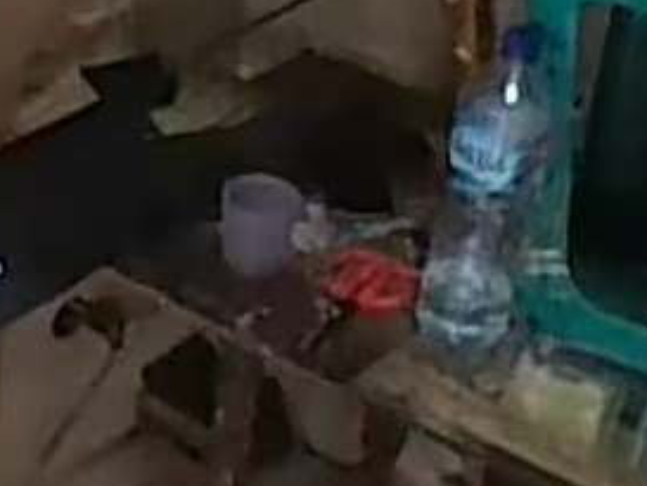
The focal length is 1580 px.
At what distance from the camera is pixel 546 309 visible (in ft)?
4.977

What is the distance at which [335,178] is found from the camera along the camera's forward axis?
78.02 inches

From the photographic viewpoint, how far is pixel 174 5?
1991 millimetres

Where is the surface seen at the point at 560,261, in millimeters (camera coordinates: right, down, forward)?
(221, 18, 1512)

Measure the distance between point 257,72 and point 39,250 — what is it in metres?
0.695

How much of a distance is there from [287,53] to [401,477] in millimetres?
688

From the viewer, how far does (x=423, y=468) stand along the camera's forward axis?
234.6cm

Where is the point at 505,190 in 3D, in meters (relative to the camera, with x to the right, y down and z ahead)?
(0.161, -0.046, 1.426)

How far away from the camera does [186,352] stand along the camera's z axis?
2387 millimetres

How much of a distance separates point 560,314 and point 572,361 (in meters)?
0.046

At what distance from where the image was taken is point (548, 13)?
1.389 meters

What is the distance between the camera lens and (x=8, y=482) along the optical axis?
6.950 ft

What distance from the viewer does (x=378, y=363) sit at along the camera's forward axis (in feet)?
5.020

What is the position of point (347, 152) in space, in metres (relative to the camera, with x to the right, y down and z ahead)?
(0.029, -0.112, 1.975)

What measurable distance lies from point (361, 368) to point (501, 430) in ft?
0.469

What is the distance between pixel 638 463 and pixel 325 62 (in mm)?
772

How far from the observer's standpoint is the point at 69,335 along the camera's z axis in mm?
2140
